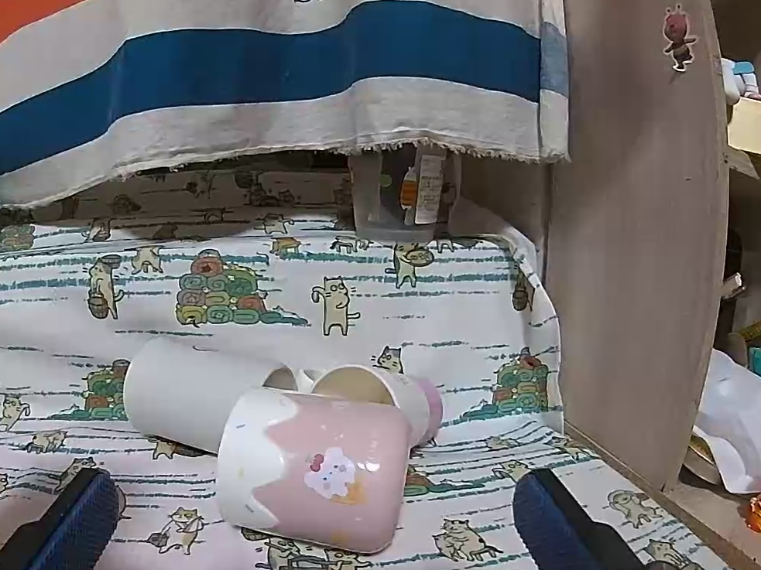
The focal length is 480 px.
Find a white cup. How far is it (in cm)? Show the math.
Pixel: (182, 390)
Edges: (195, 448), (216, 350)
Span in pixels = √((216 - 195)² + (448 - 350)²) = 100 px
Actual span ≈ 7.4 cm
Distance = focal length · actual span / span in pixels = 480 · 7.4 / 100 = 35.5 cm
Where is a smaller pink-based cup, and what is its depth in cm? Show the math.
Pixel: (315, 469)
Edges: (218, 456), (404, 483)
Span in pixels = √((404 - 218)² + (483 - 456)²) = 188 px
Actual span ≈ 9.3 cm
Distance = focal length · actual span / span in pixels = 480 · 9.3 / 188 = 23.7 cm
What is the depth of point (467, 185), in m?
0.483
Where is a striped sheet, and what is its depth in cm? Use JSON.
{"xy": [14, 19], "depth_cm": 31.6}
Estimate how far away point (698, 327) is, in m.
0.245
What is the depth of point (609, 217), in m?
0.325
